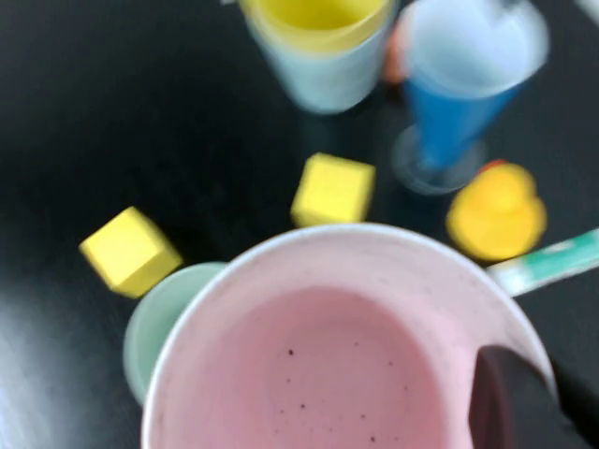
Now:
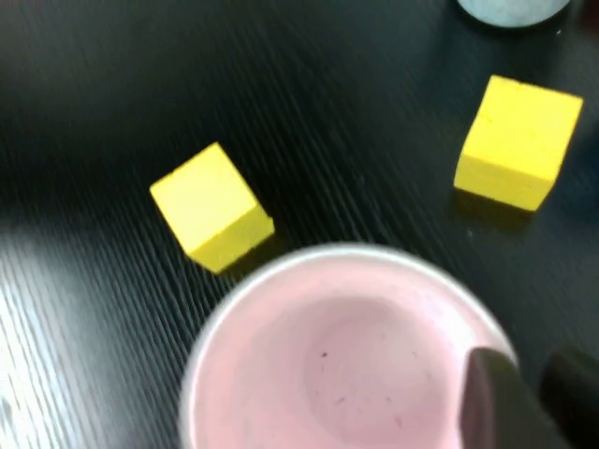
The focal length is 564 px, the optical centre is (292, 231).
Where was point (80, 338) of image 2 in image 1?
[39, 354]
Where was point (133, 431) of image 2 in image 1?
[85, 416]
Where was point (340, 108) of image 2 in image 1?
[219, 172]
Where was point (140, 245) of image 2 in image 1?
[79, 282]
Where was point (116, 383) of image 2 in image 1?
[69, 383]
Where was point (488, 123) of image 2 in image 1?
[311, 186]
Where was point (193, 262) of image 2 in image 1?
[120, 291]
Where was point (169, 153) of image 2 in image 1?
[96, 211]
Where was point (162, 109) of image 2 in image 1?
[87, 178]
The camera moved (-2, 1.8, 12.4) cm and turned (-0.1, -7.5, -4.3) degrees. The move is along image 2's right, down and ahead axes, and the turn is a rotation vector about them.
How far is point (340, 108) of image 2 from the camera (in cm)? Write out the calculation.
Same point in image 1: (219, 172)
Lens distortion: small
Without the rotation = (219, 172) rotated by (0.1, 7.5, 4.3) degrees = (298, 169)
Parallax in y = 169 - 108 = 61 px
Pixels from centre = 169 - 231 = -62 px
Depth = (focal length · move down - pixels from centre · move ahead) / parallax = (564 · 1.8 - (-62) · 12.4) / 61 = (1015.2 - (-768.8)) / 61 = 1784 / 61 = 29.2 cm
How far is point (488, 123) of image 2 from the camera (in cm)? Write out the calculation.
Same point in image 1: (311, 186)
Lens distortion: small
Without the rotation = (311, 186) rotated by (0.1, 7.5, 4.3) degrees = (389, 189)
Parallax in x = 389 - 488 = -99 px
Pixels from centre = 389 - 292 = 97 px
Depth = (focal length · move right - pixels from centre · move ahead) / parallax = (564 · (-2) - 97 · 12.4) / (-99) = (-1128 - 1202.8) / (-99) = -2330.8 / (-99) = 23.5 cm
